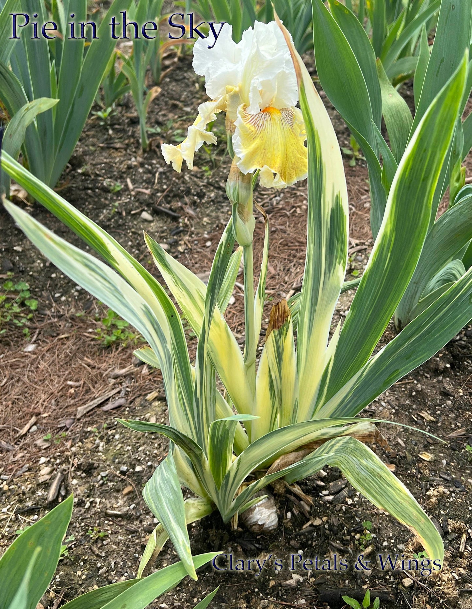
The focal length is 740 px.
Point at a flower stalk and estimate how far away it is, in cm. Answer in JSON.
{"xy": [244, 240], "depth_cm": 61.5}
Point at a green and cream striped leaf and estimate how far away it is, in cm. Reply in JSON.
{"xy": [319, 237], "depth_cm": 63.9}
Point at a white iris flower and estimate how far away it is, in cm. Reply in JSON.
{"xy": [250, 105], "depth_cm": 57.4}
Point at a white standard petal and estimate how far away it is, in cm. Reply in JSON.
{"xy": [267, 69], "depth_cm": 56.8}
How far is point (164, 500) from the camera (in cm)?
60.0
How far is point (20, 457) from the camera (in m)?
0.890
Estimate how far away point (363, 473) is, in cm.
62.8
